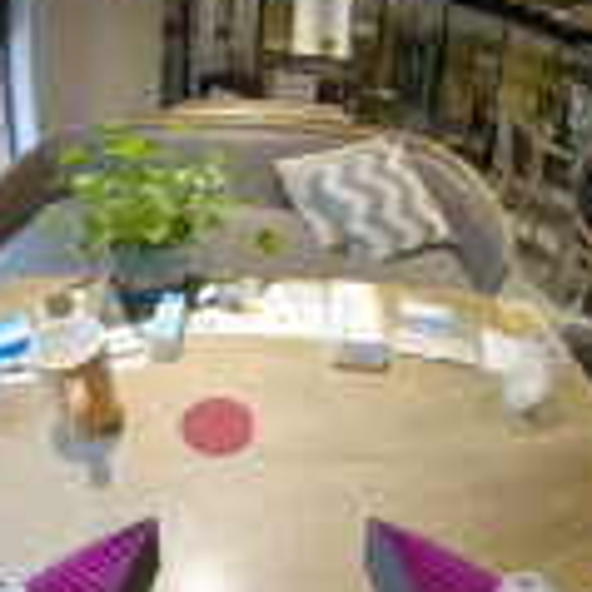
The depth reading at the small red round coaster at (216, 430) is 20 in.
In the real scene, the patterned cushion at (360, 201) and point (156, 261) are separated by 37 in, point to point.
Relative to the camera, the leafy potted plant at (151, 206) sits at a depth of 23 in.
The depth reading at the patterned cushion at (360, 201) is 56 in.
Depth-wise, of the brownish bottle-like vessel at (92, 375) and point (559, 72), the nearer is the brownish bottle-like vessel at (92, 375).
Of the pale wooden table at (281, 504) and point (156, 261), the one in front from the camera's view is the pale wooden table at (281, 504).
